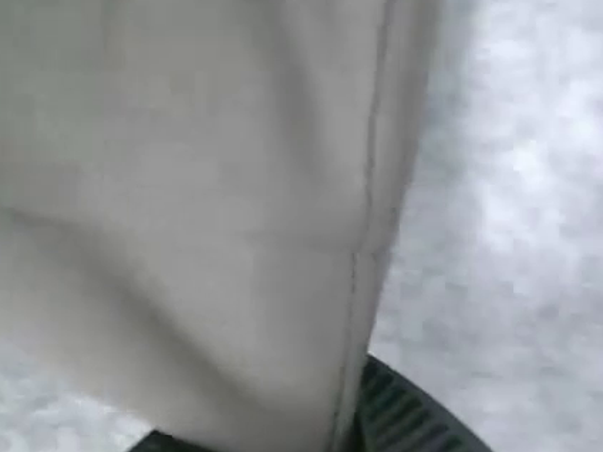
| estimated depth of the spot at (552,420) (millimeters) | 154 |
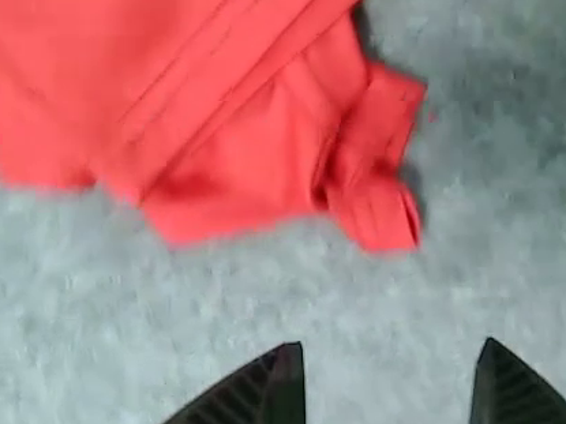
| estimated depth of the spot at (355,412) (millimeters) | 208 |
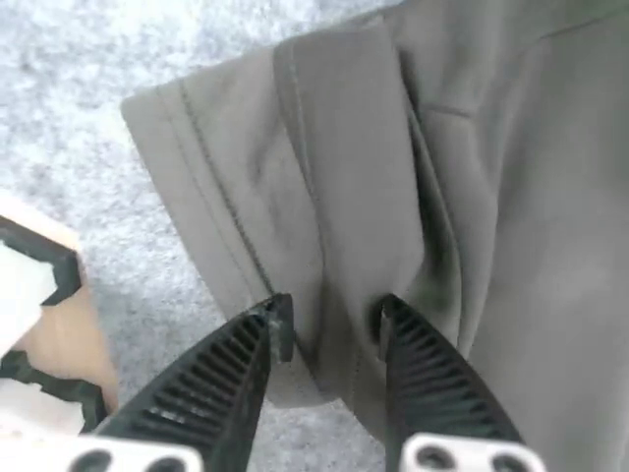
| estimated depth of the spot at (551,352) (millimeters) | 155 |
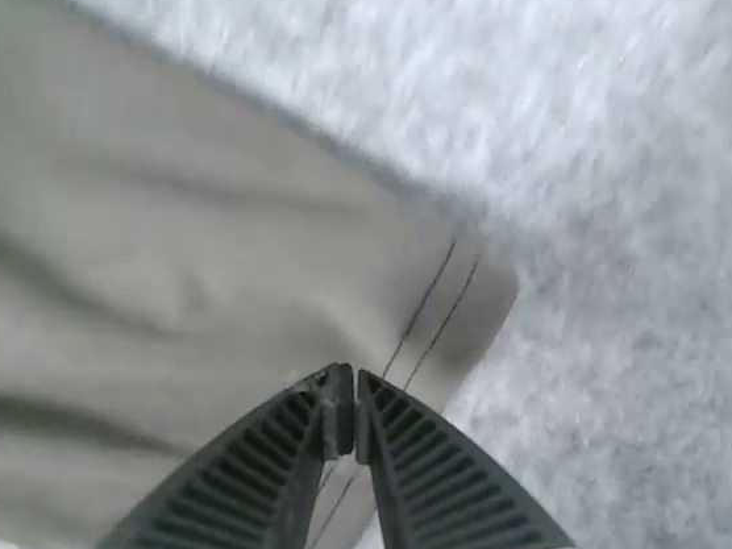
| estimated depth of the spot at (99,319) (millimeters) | 168 |
